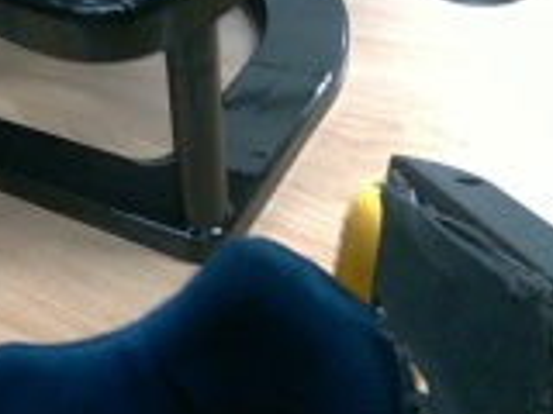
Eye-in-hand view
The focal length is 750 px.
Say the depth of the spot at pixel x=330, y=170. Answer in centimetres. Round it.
30 centimeters
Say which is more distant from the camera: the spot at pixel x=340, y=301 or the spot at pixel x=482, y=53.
the spot at pixel x=482, y=53
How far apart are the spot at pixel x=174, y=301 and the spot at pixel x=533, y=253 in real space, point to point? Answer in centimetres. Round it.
8 centimeters
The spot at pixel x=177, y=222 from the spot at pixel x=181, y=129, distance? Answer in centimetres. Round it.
4 centimeters
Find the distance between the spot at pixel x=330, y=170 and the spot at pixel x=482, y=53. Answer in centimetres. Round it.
11 centimeters
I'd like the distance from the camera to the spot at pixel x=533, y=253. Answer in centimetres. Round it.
8 centimeters
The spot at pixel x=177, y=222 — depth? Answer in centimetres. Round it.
26 centimeters
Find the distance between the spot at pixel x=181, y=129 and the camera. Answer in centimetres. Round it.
23 centimeters
